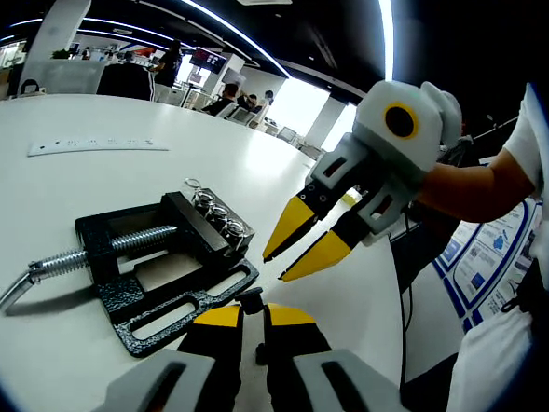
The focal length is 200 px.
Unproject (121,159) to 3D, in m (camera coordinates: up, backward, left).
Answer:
(0.077, -0.235, 0.239)

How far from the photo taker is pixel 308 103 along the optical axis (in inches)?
203.51

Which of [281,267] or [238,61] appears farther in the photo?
[238,61]

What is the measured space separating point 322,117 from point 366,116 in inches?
220.18

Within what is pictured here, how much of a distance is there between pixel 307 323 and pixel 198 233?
0.109 m

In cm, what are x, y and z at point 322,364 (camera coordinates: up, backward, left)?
(-5.3, -4.9, -1.8)

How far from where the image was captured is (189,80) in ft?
8.580

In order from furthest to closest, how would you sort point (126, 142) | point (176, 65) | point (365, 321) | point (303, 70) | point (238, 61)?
point (238, 61) > point (303, 70) > point (176, 65) > point (126, 142) > point (365, 321)

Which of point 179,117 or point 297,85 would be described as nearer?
point 179,117

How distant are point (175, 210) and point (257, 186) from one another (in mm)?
284

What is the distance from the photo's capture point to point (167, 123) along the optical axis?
0.509 meters

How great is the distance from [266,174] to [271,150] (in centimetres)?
45.7

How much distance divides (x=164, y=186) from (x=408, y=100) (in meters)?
0.293

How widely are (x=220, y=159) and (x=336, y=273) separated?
1.189 feet

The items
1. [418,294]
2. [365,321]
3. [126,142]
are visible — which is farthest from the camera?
[418,294]

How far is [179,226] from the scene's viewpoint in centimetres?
15.2

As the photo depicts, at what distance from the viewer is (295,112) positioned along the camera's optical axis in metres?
5.383

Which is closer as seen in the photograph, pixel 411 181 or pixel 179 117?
pixel 411 181

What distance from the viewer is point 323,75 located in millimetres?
4280

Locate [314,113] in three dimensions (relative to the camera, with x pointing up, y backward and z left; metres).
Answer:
(2.655, -5.106, -1.177)

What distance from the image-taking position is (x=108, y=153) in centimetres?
22.8

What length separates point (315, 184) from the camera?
152mm

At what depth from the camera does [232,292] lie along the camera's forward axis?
162 mm
